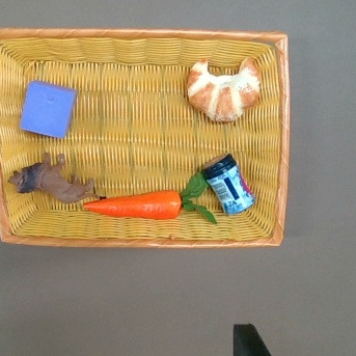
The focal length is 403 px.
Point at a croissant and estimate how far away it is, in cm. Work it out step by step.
Pixel: (223, 89)
Edges: (187, 94), (259, 89)
Apparent span = sqrt((259 - 187)^2 + (94 - 89)^2) = 72 px
True span ≈ 9.7 cm
Distance from the camera = focal length * true span / apparent span = 403 * 9.7 / 72 = 54.3 cm
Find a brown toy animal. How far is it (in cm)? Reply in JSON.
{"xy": [50, 183], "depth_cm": 55.3}
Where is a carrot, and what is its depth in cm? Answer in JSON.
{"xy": [136, 207], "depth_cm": 58.3}
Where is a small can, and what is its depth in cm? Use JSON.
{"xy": [229, 185], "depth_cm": 55.8}
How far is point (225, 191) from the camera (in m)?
0.563
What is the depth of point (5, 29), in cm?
50.0
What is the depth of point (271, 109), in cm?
54.7
